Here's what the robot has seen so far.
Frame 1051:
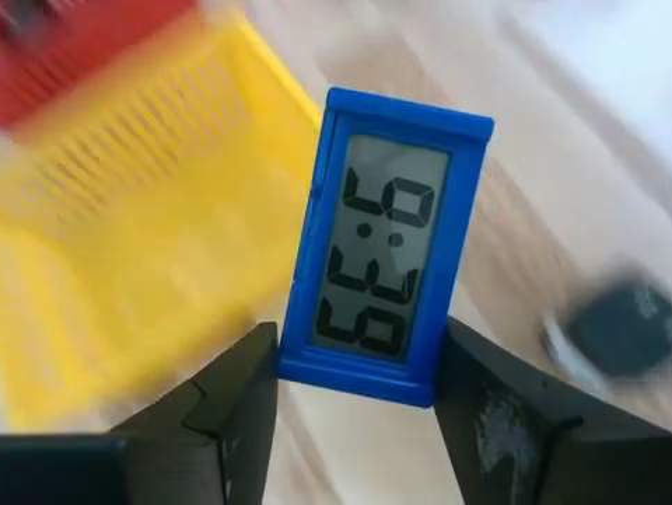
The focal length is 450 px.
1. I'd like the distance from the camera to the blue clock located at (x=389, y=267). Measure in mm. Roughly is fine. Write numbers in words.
Ninety-nine millimetres.
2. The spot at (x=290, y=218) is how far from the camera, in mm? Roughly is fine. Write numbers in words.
Two hundred twenty-four millimetres.
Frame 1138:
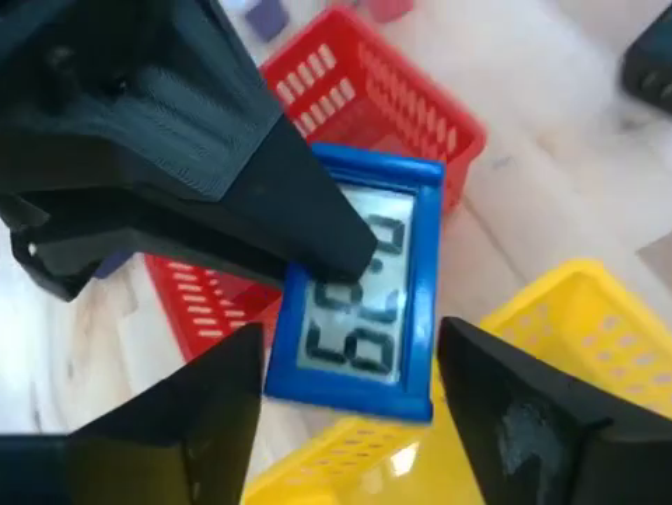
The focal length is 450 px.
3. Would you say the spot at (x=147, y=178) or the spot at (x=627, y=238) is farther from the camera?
The spot at (x=627, y=238).
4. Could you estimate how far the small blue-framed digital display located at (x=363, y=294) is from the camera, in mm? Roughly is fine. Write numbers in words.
One hundred three millimetres.
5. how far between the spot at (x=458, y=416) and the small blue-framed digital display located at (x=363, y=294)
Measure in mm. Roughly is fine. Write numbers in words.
Thirty-three millimetres.
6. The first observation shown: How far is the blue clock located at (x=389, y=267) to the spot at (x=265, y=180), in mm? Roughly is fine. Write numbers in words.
One hundred forty-nine millimetres.
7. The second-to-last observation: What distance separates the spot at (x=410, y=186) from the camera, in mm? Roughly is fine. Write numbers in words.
Ninety-seven millimetres.
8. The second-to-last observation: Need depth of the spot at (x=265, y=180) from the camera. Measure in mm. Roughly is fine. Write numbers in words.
Two hundred thirty-four millimetres.
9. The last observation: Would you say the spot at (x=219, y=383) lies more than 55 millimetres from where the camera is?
Yes.
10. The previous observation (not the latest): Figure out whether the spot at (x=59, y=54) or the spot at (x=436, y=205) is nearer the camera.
The spot at (x=436, y=205).
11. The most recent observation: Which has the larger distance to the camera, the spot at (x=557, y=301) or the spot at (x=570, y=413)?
The spot at (x=557, y=301).
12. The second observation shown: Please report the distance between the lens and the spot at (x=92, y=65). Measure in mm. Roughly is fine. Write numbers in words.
Seventy-seven millimetres.
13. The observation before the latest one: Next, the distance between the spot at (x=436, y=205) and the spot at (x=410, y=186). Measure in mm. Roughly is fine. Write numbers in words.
Seven millimetres.
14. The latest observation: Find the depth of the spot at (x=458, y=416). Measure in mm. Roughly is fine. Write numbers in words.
Ninety-five millimetres.
